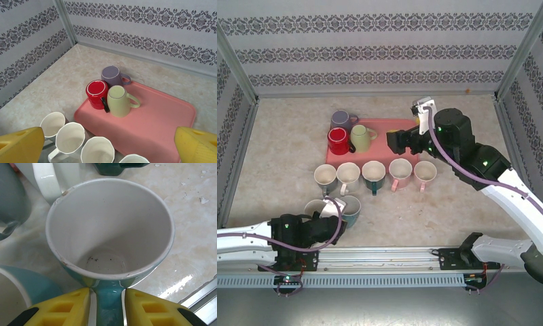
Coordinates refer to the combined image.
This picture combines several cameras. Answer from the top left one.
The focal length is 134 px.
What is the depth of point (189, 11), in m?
0.453
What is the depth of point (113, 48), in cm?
77.7
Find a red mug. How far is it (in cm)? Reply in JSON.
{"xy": [97, 93], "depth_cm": 46.9}
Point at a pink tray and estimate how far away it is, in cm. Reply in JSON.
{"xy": [159, 115], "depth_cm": 47.0}
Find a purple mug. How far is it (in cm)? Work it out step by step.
Location: (113, 75)
Endpoints: (103, 68), (123, 84)
Span in the image = sqrt((123 - 103)^2 + (84 - 68)^2) = 26 px
Physical span: about 10.7 cm
Distance from the camera = focal length * physical span / span in the image = 134 * 10.7 / 26 = 55.1 cm
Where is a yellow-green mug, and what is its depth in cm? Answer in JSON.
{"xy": [118, 100], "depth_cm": 42.5}
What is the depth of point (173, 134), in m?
0.422
